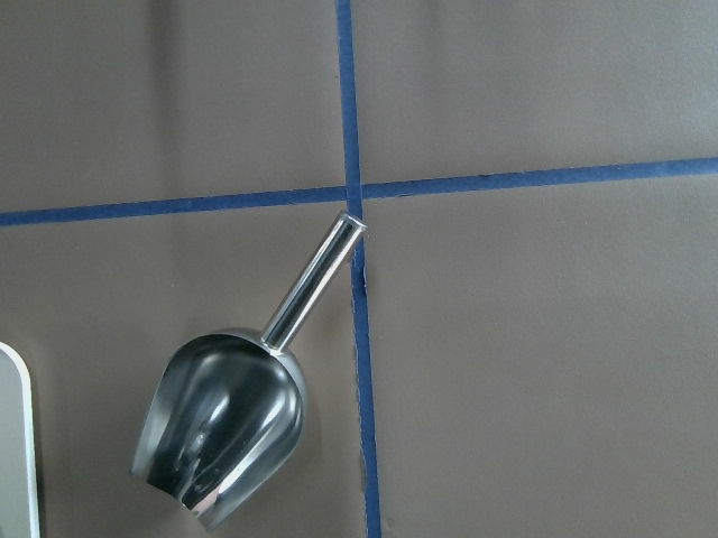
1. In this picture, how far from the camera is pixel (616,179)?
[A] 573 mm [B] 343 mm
B
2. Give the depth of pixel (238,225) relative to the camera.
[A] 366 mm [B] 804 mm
A
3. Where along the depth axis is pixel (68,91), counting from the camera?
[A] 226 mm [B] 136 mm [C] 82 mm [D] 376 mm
D
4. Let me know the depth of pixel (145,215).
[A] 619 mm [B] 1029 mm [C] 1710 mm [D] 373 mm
D
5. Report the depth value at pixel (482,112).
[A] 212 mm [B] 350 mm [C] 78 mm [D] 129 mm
B
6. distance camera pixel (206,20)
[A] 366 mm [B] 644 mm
A
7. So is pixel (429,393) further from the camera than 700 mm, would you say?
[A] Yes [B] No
B
